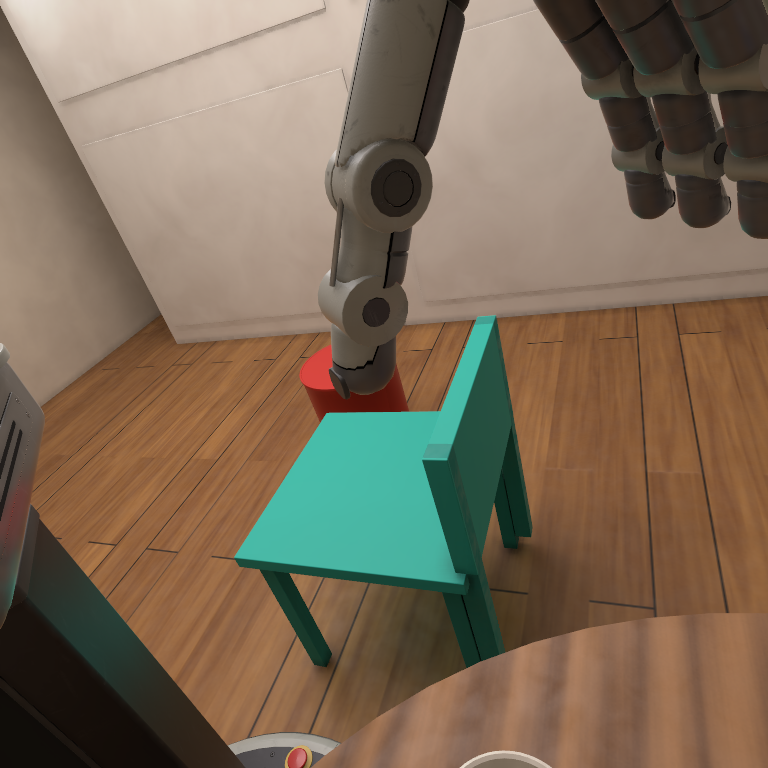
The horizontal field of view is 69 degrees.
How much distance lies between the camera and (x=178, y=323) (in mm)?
3249

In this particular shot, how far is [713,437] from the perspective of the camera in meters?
1.616

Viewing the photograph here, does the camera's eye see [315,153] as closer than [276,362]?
Yes

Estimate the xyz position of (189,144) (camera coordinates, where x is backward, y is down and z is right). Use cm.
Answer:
(-255.4, -110.5, -89.8)

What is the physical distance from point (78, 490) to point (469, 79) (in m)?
2.228

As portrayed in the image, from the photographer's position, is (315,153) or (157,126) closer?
(315,153)

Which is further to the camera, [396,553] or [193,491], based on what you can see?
[193,491]

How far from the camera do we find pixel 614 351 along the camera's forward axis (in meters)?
2.107

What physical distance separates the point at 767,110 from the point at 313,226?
2.523m

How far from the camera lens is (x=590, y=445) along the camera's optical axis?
172.1 centimetres

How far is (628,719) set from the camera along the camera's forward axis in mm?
395

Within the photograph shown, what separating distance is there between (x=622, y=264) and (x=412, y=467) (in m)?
1.533

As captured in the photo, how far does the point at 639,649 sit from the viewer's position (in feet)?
1.419

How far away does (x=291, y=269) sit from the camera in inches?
109.24

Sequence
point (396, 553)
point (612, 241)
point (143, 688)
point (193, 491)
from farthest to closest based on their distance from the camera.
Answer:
point (612, 241) > point (193, 491) > point (396, 553) > point (143, 688)

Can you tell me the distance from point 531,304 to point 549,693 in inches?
86.90

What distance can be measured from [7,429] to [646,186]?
0.413 metres

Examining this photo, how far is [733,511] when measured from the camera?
139.4cm

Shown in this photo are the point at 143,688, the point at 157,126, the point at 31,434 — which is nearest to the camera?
the point at 31,434

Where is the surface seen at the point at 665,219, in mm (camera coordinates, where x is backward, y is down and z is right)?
(-2100, -624, 1068)

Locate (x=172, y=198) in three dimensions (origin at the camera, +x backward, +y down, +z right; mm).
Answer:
(-2756, -924, -1053)

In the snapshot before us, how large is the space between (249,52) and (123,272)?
76.12 inches

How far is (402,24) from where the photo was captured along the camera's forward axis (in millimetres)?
161
